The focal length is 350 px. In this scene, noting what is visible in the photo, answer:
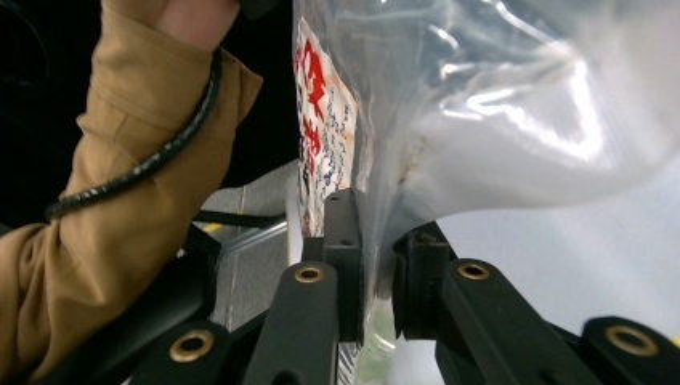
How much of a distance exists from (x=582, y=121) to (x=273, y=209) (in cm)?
136.4

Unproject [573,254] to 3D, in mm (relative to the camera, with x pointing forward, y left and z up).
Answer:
(194, -131, -35)

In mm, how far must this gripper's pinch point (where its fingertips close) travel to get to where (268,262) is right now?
1297

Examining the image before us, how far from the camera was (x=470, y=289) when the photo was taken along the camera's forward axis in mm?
64

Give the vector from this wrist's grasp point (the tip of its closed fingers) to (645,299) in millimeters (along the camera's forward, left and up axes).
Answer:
(54, -138, -45)

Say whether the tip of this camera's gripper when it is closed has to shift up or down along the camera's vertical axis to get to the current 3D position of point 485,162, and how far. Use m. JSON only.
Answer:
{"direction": "up", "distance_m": 0.027}

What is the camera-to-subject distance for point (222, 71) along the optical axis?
278 millimetres

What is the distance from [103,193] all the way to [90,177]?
0.057 ft

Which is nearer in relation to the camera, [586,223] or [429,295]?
[429,295]

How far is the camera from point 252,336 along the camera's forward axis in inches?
2.46

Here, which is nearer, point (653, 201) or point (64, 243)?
point (653, 201)

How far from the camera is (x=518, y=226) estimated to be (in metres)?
0.22

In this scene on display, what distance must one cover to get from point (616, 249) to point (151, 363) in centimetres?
22.1

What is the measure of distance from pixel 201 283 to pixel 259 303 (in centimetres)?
99.1

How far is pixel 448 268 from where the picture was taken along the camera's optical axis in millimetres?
71

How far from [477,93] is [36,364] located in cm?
39.6

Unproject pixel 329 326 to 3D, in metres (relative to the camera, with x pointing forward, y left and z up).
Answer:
(0.056, 0.002, -0.021)

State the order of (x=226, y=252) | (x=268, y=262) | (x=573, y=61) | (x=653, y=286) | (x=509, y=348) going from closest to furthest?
(x=509, y=348) < (x=653, y=286) < (x=573, y=61) < (x=268, y=262) < (x=226, y=252)

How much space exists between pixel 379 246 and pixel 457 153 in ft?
0.60

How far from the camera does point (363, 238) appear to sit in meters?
0.08

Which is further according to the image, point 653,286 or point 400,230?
point 653,286

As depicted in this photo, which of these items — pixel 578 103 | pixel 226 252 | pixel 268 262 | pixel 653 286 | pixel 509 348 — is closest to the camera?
pixel 509 348

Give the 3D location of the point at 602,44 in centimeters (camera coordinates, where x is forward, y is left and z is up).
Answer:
(26.3, -20.0, 11.3)

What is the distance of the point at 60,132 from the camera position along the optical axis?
75.2 centimetres

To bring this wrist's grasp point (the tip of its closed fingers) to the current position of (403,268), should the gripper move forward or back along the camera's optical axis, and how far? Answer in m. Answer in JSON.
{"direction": "back", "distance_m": 0.034}

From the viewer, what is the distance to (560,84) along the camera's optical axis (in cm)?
25.7

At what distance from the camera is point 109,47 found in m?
0.23
